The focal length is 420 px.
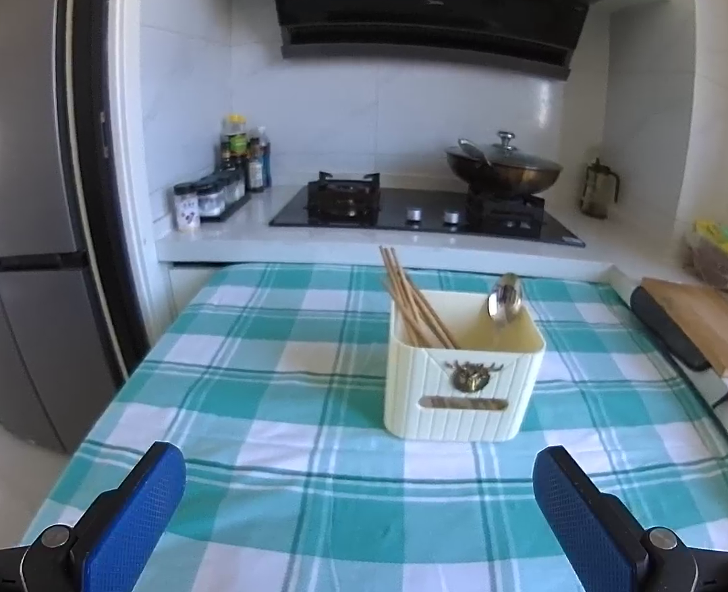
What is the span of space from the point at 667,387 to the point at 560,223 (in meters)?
0.665

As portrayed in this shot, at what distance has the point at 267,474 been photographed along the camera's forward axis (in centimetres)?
38.9

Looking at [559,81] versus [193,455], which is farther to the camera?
[559,81]

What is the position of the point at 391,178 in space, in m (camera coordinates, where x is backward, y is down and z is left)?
(-1.332, -0.386, -0.091)

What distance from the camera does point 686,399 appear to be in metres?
0.477

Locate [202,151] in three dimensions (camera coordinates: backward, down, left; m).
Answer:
(-1.061, -0.412, 0.447)

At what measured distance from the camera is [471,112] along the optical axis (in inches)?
47.85

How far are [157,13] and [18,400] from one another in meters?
1.322

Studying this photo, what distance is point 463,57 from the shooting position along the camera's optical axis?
42.20 inches

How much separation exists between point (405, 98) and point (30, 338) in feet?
4.459

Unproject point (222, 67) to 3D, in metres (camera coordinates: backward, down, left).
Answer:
(-1.105, -0.719, 0.431)

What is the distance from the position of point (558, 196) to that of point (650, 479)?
1.137 meters

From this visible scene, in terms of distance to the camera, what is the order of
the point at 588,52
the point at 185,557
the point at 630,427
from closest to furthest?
the point at 185,557 < the point at 630,427 < the point at 588,52

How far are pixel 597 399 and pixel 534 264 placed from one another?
1.278ft

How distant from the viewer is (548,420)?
0.466 metres

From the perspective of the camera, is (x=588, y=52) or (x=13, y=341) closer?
(x=13, y=341)

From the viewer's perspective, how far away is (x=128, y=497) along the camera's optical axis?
75 millimetres

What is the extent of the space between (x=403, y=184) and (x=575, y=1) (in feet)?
2.696

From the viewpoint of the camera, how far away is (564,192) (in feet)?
4.233

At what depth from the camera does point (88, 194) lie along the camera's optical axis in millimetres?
732

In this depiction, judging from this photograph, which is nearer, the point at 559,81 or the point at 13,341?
the point at 13,341

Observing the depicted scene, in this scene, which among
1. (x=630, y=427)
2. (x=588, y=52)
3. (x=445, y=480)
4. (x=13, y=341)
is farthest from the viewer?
(x=588, y=52)

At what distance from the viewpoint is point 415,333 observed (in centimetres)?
47.1
